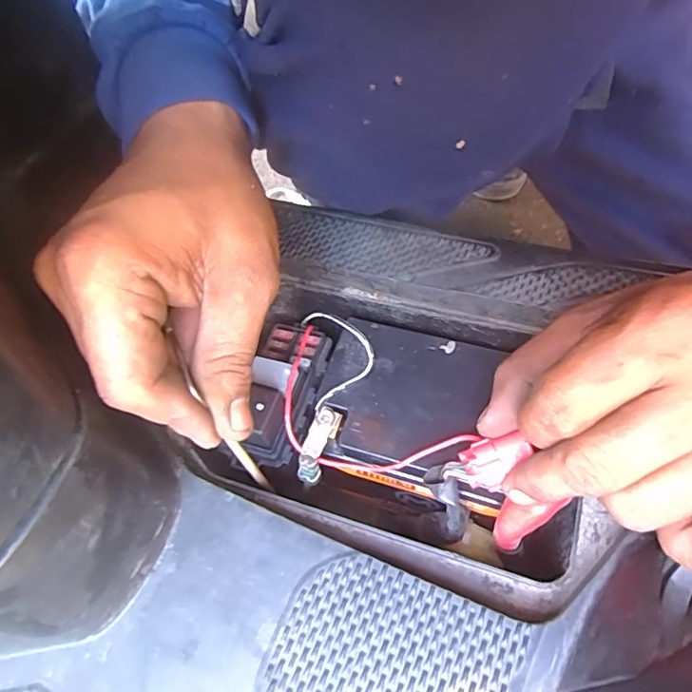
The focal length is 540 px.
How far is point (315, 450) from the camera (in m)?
0.238
